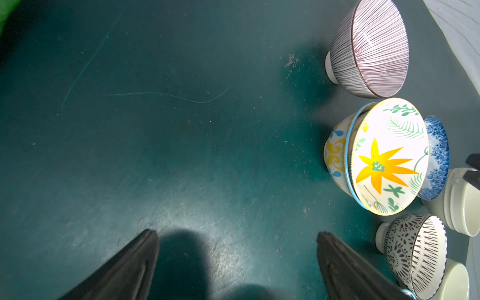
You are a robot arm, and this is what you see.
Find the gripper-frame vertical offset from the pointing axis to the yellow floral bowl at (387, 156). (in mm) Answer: down by 22 mm
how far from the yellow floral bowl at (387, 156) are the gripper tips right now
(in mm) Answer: roughly 233 mm
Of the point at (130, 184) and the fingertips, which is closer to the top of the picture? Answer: the point at (130, 184)
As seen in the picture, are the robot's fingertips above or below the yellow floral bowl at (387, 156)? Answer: below
